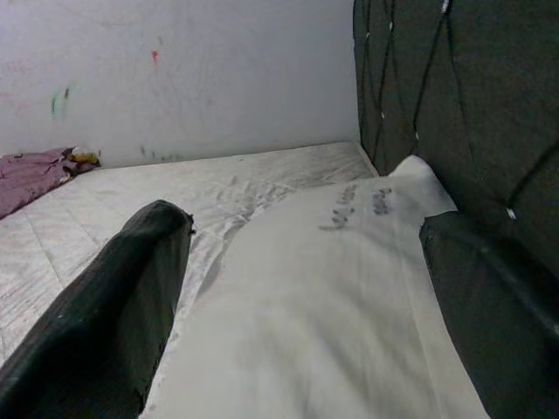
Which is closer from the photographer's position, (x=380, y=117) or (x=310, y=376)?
(x=310, y=376)

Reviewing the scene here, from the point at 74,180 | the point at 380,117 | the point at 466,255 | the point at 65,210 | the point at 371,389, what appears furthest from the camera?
the point at 74,180

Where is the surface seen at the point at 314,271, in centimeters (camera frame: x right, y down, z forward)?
(2.9, 5.5, 30.2)

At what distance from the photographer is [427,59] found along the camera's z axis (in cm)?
48.4

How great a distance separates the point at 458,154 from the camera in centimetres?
41.0

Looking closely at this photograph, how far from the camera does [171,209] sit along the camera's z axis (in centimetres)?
9.3

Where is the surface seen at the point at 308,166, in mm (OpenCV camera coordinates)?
(86, -118, 1075)

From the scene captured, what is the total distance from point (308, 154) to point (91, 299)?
115.2 cm

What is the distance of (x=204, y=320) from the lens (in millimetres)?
260

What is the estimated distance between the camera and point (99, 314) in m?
0.058

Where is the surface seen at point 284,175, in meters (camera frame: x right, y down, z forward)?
(0.012, -0.089, 1.042)

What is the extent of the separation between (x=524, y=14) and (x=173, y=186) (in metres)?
0.970

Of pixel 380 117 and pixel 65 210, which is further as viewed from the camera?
pixel 65 210

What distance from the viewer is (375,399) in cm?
18.1

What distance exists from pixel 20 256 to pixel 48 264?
0.377ft

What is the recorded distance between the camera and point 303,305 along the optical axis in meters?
0.265

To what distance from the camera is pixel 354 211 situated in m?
0.390

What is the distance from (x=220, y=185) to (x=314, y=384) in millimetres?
873

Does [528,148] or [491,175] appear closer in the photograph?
[528,148]

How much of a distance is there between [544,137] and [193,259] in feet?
1.883

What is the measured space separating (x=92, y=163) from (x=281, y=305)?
1.395m

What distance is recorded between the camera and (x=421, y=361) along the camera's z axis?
19.4cm

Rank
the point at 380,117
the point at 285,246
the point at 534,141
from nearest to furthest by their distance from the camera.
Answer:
1. the point at 534,141
2. the point at 285,246
3. the point at 380,117
